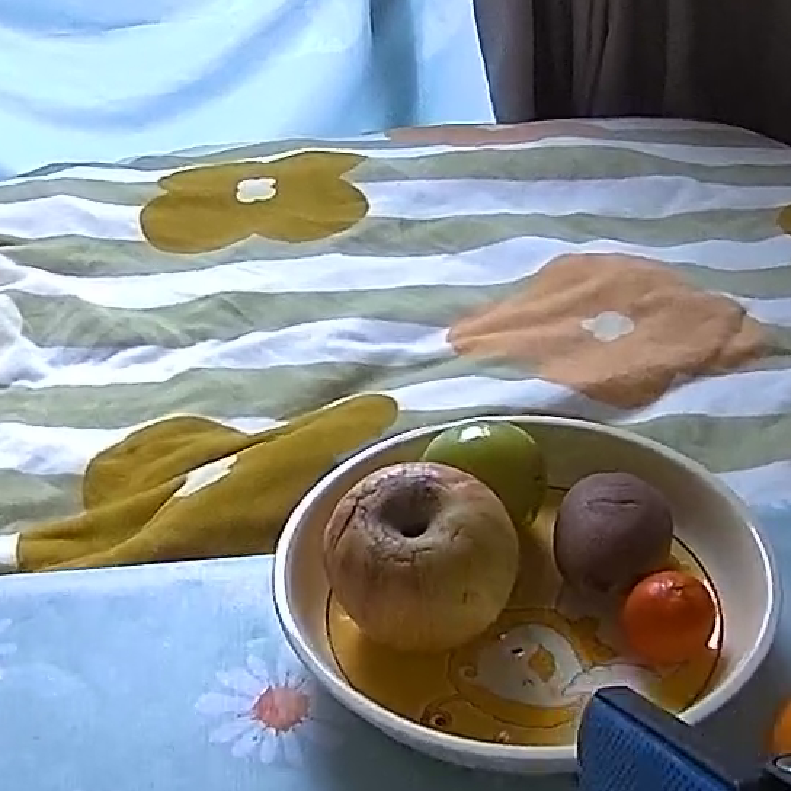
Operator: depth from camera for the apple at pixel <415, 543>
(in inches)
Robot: roughly 15.3 inches
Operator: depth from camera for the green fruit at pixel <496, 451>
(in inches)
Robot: roughly 17.5 inches
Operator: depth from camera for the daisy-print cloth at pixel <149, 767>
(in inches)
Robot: roughly 15.6 inches
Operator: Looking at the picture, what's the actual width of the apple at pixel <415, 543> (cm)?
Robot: roughly 7.2 centimetres
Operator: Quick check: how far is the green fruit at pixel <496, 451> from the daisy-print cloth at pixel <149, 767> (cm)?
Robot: roughly 19.0 centimetres
